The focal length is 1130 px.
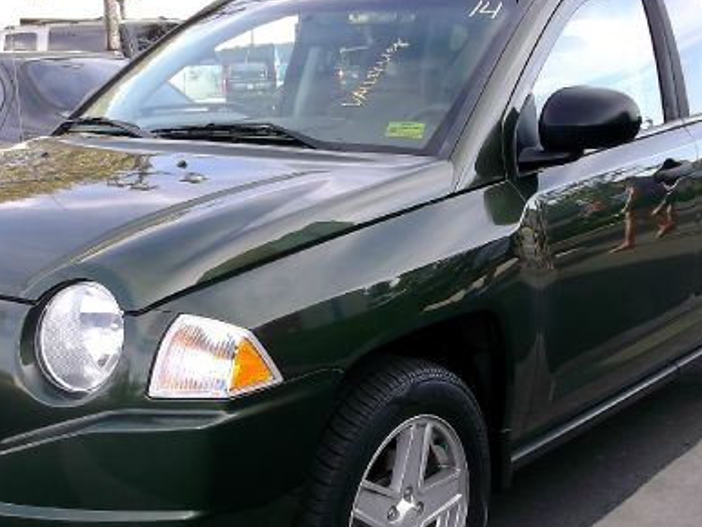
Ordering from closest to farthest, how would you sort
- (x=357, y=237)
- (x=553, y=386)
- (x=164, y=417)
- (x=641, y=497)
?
(x=164, y=417) → (x=357, y=237) → (x=553, y=386) → (x=641, y=497)

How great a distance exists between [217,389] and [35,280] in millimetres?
464

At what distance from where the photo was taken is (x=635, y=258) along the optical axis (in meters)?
3.62

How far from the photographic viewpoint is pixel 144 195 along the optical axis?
2.82 meters

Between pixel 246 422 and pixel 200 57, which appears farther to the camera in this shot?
pixel 200 57

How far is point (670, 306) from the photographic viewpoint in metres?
3.90

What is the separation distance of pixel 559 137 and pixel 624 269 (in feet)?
2.09

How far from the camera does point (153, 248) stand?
7.94 feet

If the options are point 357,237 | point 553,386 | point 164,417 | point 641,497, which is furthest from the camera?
point 641,497

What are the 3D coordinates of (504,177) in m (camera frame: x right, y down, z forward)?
(0.42, -0.24, 3.14)

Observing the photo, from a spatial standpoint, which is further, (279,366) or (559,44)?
(559,44)

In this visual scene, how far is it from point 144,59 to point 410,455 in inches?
85.3

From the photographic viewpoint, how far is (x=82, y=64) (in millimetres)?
9098

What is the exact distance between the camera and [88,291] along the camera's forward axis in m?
2.37

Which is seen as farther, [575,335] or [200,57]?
[200,57]

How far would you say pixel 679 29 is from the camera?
421cm

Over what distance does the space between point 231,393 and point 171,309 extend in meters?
0.21

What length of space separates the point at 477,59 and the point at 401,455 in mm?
1210

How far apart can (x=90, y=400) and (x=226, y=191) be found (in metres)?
0.72

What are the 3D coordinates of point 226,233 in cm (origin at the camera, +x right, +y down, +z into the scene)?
(-28, -7, 249)

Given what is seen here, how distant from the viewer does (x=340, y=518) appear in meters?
2.54

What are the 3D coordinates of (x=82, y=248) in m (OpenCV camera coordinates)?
(-0.59, -0.03, 2.47)

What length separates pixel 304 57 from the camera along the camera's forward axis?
3706 millimetres
